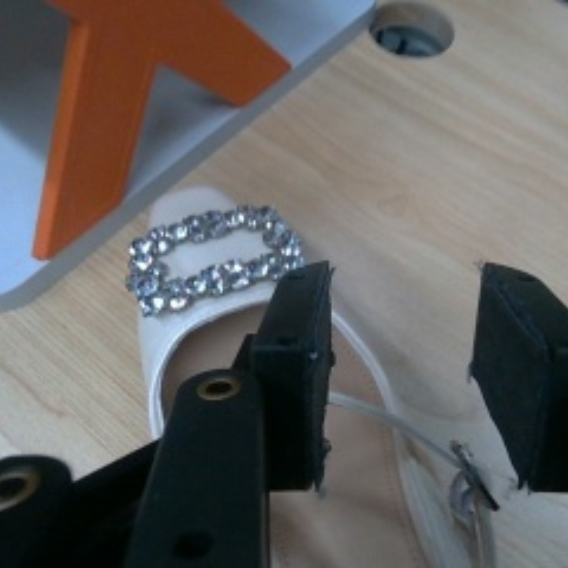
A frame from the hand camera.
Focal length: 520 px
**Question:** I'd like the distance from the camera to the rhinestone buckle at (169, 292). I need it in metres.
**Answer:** The z-distance from the camera to the rhinestone buckle at (169, 292) is 0.16 m.

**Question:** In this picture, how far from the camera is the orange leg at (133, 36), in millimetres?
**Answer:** The estimated depth of the orange leg at (133, 36) from the camera is 169 mm.

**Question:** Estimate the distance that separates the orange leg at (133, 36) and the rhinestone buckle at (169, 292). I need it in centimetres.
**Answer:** Measured point to point, the orange leg at (133, 36) and the rhinestone buckle at (169, 292) are 9 cm apart.

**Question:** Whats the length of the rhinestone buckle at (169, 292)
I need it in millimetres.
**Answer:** The actual length of the rhinestone buckle at (169, 292) is close to 56 mm.

